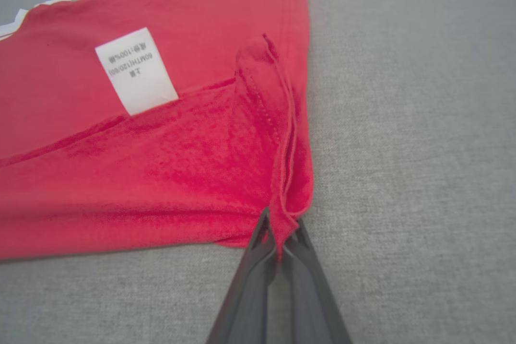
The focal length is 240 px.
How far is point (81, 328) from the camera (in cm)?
9.4
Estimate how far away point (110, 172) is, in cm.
11.2
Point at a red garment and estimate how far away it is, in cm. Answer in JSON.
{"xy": [96, 180], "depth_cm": 11.1}
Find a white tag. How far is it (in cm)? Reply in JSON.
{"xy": [128, 55], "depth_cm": 10.1}
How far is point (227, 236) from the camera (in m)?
0.098
